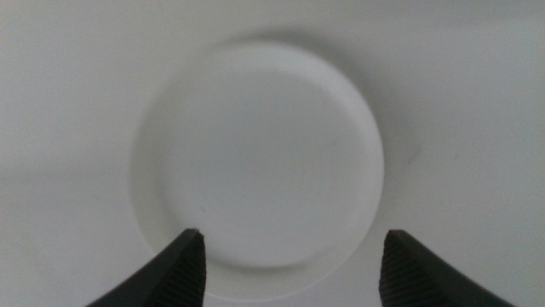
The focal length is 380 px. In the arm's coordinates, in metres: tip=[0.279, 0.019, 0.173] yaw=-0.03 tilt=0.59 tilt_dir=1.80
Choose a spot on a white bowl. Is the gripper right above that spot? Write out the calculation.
White bowl: at (256, 166)
Going straight down, the gripper lands at: (320, 249)
Gap right in the picture ≈ -0.044 m
Gap up in the picture ≈ 0.060 m
Picture right, in the arm's axes = (cos(yaw), sin(yaw)) = (cos(-0.03), sin(-0.03)) = (1.000, -0.030)
Picture up, in the arm's axes = (-sin(yaw), cos(yaw)) = (0.030, 1.000)
Move = gap right × picture right + gap up × picture up = -0.044 × (1.000, -0.030) + 0.060 × (0.030, 1.000) = (-0.042, 0.061) m
Target = tip + move = (0.279, 0.019) + (-0.042, 0.061) = (0.237, 0.080) m
Distance to move = √((-0.042)² + 0.061²) = 0.074 m
Lined up (within 0.02 m)? 0.074 ≥ 0.02, so no
